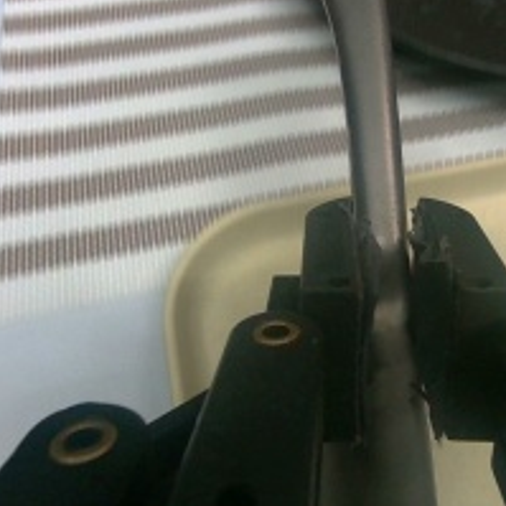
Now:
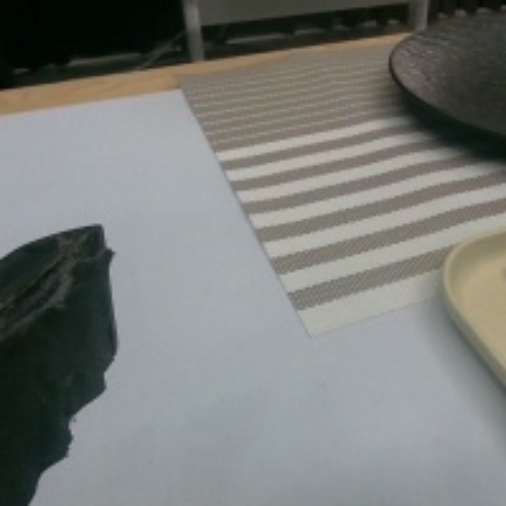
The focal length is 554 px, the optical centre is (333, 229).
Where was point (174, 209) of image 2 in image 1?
out of view
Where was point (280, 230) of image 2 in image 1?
[31, 144]
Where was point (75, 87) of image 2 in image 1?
out of view
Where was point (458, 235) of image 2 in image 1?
[271, 183]
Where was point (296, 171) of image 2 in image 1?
[97, 47]
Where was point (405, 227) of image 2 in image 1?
[203, 160]
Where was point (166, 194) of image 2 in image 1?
out of view
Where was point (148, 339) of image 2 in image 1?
out of view
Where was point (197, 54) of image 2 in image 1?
out of view
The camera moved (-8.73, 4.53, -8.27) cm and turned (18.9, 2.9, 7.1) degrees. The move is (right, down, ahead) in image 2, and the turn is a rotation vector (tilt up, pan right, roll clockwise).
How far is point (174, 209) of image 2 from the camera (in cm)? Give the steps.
Match in image 1: out of view, so can't triangulate
Estimated depth ~ 27.6 cm
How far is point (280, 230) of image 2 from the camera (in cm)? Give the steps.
Match in image 1: (31, 144)
Lens distortion: small
Without the rotation = (31, 144) rotated by (-18.9, -2.9, -7.1) degrees = (-9, 370)
Shift in x = -9 - 280 = -289 px
Pixels from centre = -9 - 333 = -342 px
Depth = (focal length * move right - pixels from centre * move ahead) / shift = (554 * (-8.73) - (-342) * (-8.27)) / (-289) = (-4836.42 - 2828.34) / (-289) = -7664.76 / (-289) = 26.5 cm
